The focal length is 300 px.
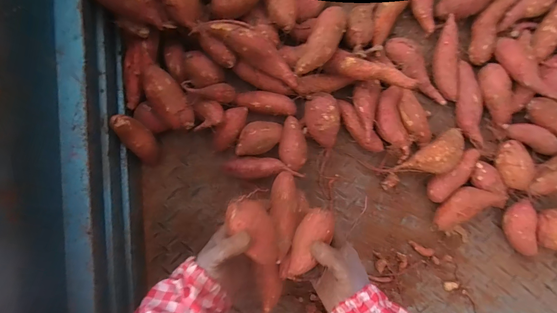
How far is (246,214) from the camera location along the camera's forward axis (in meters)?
0.359

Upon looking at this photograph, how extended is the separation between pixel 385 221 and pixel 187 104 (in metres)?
0.393

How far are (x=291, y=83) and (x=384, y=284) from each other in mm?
382

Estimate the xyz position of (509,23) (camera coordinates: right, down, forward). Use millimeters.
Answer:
(414, -238, 519)

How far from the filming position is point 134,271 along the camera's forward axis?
1.621 feet

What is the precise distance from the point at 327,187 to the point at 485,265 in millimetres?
318

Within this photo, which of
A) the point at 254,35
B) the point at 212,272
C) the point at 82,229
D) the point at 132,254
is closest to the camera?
the point at 212,272

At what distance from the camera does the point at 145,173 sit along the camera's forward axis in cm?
53.7

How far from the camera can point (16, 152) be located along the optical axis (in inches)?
11.30

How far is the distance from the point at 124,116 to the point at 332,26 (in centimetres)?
34.3

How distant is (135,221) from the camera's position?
20.02 inches

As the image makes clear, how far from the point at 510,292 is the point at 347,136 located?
409 mm

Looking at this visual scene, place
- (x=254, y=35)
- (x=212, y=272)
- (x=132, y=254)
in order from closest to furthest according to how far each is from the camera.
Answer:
(x=212, y=272), (x=254, y=35), (x=132, y=254)

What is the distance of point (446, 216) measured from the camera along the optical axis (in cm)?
48.9

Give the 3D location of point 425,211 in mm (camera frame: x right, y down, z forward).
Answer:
(264, 99, 517)

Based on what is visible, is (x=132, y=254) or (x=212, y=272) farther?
(x=132, y=254)

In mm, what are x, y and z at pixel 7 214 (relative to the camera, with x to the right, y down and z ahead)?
(-241, 52, 272)

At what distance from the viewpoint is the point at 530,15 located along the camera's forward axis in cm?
50.5

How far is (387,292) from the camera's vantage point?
1.662 ft

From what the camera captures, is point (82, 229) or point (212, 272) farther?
point (82, 229)

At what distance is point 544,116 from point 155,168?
0.678 metres

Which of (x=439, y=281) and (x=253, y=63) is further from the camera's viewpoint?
(x=439, y=281)

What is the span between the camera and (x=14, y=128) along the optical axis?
0.942 feet
